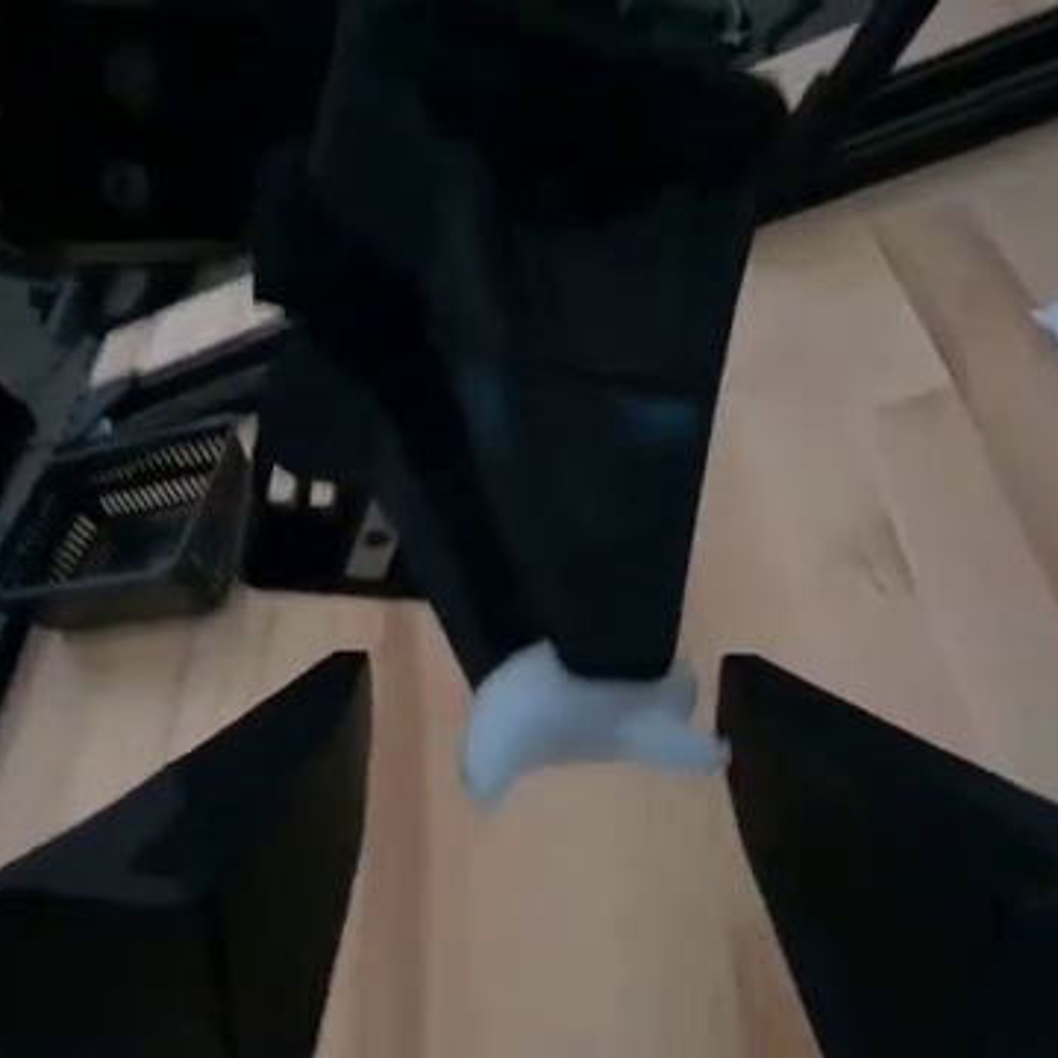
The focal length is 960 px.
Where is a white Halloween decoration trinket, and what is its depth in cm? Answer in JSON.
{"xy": [580, 724], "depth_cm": 9.5}
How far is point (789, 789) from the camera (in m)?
0.089
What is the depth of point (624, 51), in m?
0.112
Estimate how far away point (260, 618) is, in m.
0.504
